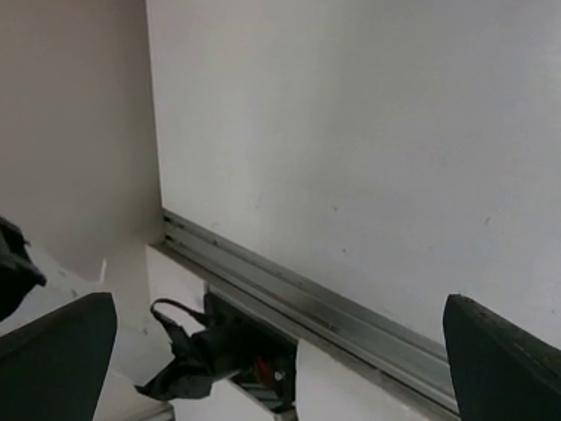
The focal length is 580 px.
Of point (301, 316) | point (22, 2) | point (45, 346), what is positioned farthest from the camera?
point (22, 2)

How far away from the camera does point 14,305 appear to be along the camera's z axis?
41.1cm

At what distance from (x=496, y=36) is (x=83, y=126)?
61.9 cm

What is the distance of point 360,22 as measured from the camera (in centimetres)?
45.6

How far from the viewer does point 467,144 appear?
0.393 meters

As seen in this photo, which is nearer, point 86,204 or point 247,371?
point 247,371

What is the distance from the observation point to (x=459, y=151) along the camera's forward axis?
1.307 ft

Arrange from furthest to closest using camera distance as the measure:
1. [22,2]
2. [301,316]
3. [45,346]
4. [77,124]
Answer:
[77,124]
[22,2]
[301,316]
[45,346]

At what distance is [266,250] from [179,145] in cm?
22.2

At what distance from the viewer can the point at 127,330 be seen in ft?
1.778

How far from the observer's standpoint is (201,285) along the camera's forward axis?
77.0 centimetres

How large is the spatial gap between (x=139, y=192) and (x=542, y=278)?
653 millimetres

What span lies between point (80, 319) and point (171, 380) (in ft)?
1.644

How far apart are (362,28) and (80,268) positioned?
59.2 cm

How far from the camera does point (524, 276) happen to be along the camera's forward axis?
37.2 centimetres

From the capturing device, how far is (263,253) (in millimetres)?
642

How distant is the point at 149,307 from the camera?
0.943 meters

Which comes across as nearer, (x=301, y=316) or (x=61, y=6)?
(x=301, y=316)

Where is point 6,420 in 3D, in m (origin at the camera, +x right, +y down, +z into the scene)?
(-0.045, 0.035, 0.095)

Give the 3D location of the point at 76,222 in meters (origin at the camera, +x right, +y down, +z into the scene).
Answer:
(-0.296, 0.018, 0.848)

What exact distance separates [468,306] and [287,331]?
500 millimetres

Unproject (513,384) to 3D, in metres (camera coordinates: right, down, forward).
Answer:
(0.040, 0.030, 0.098)

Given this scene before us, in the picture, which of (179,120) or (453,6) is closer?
(453,6)
